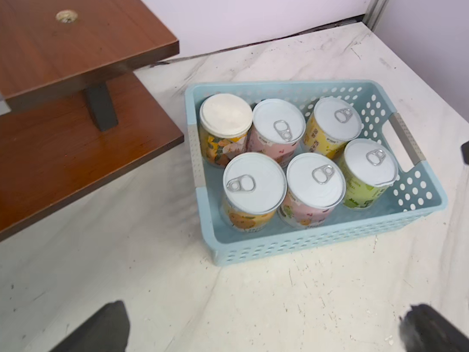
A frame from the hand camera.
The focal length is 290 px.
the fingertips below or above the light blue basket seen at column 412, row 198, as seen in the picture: Below.
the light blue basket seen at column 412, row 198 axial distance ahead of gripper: 10.5 inches.
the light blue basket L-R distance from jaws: 7.7 inches to the right.
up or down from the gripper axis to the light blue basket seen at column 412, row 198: Down.
